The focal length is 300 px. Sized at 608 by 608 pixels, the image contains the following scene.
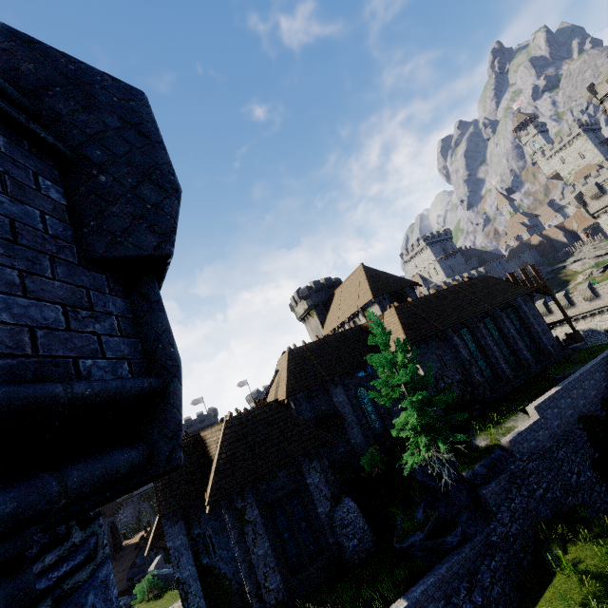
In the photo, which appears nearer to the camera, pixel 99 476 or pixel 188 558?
pixel 99 476

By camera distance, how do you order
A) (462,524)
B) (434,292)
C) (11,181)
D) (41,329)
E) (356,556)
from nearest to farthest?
(41,329), (11,181), (462,524), (356,556), (434,292)

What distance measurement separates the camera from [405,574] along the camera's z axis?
536 inches

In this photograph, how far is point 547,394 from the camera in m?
18.6

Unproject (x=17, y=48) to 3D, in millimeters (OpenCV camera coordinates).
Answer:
(-2162, -1926, 2295)

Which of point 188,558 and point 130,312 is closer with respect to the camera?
point 130,312

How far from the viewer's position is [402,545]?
45.2 feet

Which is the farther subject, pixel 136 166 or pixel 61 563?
pixel 136 166

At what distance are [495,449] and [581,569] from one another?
5229 millimetres

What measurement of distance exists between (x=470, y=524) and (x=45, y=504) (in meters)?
18.4

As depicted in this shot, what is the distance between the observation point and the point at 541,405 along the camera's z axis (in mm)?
17828

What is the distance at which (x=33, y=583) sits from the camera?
1.12 metres

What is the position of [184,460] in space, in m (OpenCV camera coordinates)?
(-7.27, 9.53, 18.53)

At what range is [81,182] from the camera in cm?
210

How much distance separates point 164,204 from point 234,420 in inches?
700

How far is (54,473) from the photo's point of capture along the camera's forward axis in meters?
1.31

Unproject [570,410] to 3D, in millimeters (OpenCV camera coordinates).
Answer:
(16079, 6449, 18344)

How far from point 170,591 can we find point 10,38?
29965mm

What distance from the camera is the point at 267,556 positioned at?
14727mm

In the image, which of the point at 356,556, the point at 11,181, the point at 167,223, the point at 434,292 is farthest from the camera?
the point at 434,292

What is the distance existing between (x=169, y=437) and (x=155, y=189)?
183 cm

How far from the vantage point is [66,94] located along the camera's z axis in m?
2.35

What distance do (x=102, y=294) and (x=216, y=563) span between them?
2066 cm
